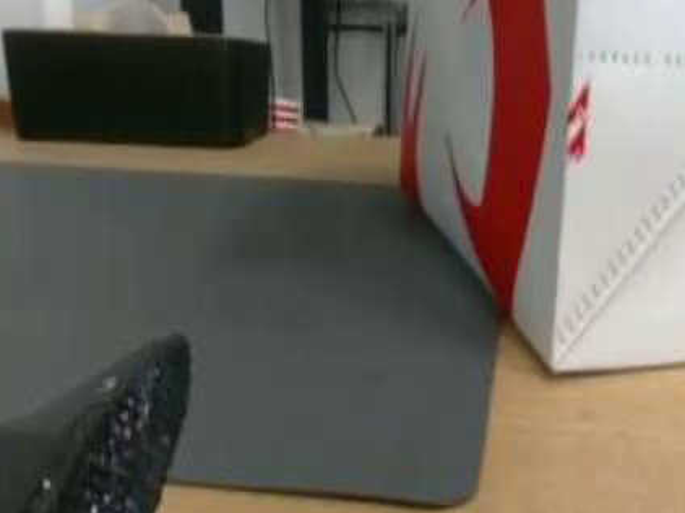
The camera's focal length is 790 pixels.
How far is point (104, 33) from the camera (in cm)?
72.5
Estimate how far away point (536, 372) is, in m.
0.339
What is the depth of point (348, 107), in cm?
192.9
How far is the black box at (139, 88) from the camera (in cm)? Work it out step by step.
True size ≈ 24.0 cm
Edge pixels: (10, 84), (268, 93)
Apparent size = √((268 − 10)² + (93 − 84)²) = 258 px
Depth = focal length × true size / apparent size = 790 × 24.0 / 258 = 73.5 cm
